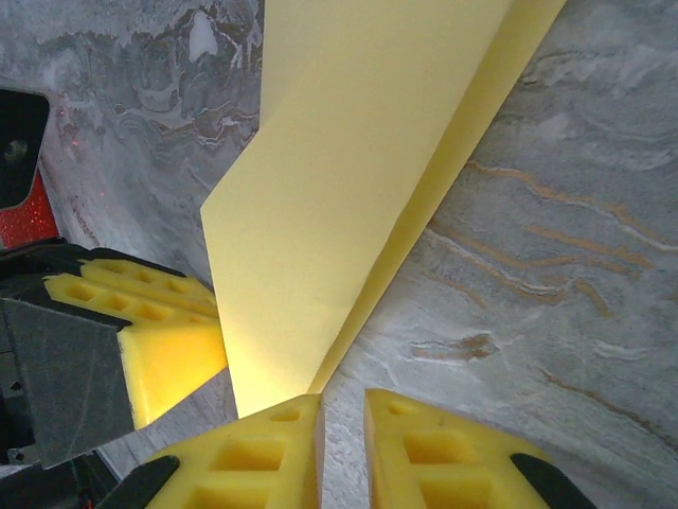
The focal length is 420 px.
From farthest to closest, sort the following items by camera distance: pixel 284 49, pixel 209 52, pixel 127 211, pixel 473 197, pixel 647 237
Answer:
pixel 127 211, pixel 209 52, pixel 284 49, pixel 473 197, pixel 647 237

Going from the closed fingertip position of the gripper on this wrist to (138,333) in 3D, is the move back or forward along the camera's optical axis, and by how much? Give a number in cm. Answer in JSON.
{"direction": "forward", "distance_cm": 3.1}

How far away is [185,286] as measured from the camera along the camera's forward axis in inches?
6.55

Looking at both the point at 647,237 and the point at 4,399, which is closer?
the point at 647,237

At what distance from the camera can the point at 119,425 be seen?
13.0 centimetres

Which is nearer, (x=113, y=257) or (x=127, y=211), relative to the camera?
(x=113, y=257)

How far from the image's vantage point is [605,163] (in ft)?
0.251

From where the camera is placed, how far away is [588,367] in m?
0.083

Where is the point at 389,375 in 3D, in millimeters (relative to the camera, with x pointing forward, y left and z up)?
(121, -14, -35)

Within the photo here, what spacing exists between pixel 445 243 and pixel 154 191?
0.167 meters

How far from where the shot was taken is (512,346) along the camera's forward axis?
3.69 inches

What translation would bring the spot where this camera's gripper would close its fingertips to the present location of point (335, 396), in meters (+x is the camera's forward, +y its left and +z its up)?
(0.045, 0.003, -0.012)

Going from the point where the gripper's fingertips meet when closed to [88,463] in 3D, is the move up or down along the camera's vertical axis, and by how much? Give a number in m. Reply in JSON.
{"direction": "down", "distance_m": 0.158}

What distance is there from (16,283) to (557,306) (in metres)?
0.158

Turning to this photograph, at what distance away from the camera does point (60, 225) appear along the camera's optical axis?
0.351 m

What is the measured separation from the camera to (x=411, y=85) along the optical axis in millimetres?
94

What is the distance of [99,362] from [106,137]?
0.176 meters

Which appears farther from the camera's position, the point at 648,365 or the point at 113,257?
the point at 113,257

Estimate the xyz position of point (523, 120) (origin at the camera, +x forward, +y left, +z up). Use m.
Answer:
(0.085, -0.038, 0.028)

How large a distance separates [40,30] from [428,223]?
35.9 cm

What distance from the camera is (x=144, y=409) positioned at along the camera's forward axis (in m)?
0.129

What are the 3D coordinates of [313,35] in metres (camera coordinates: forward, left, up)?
(0.119, 0.008, 0.063)

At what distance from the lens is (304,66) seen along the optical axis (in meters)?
0.123

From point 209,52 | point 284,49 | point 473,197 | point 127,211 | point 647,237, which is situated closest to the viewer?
point 647,237

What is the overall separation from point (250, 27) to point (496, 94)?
0.094 m

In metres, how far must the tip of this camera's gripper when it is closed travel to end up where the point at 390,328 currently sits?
0.031

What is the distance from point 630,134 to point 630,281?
27mm
